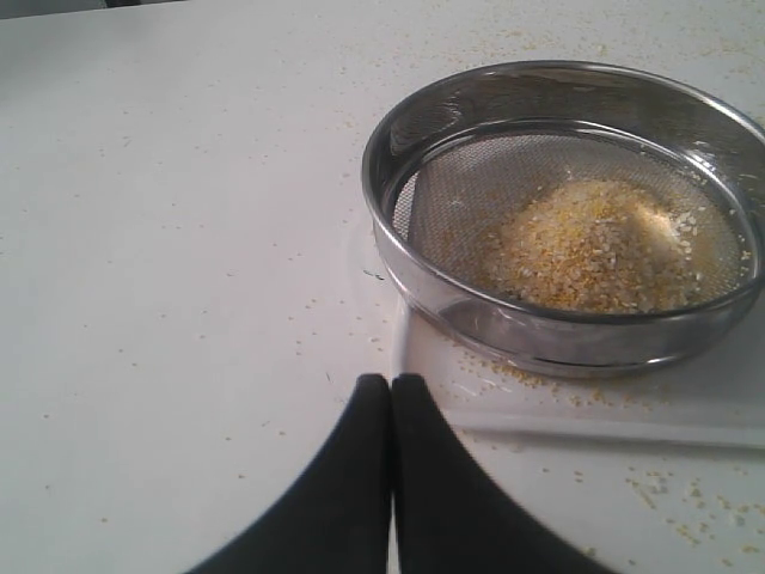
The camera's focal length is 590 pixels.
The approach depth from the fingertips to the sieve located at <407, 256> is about 14 centimeters.
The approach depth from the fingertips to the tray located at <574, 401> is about 12 centimeters.
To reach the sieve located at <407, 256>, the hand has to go right.
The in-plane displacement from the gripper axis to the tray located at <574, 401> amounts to 8 centimeters right and 8 centimeters down.
